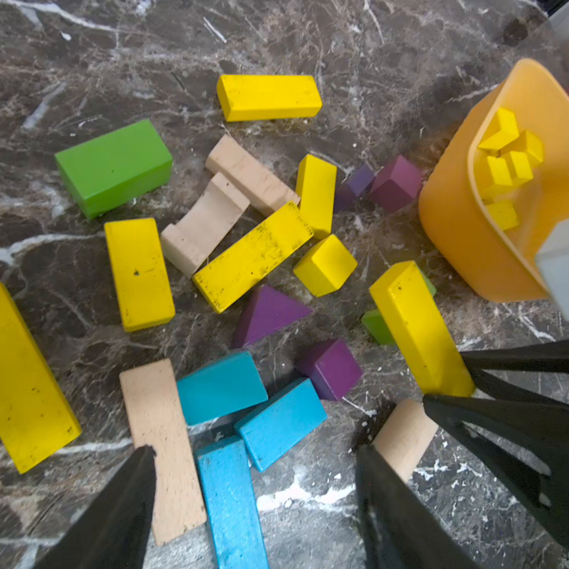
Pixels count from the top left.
After swapping the positions of the slim yellow bar at pixel 22,399 and the purple cube at pixel 329,364 in an editor, which side of the purple cube at pixel 329,364 is the slim yellow bar at pixel 22,399 on, left or right?
right

If someone looked at this image through the back of the sheet, on which side of the purple triangle at pixel 272,311 would they see the slim yellow bar at pixel 22,399, right or left?
right

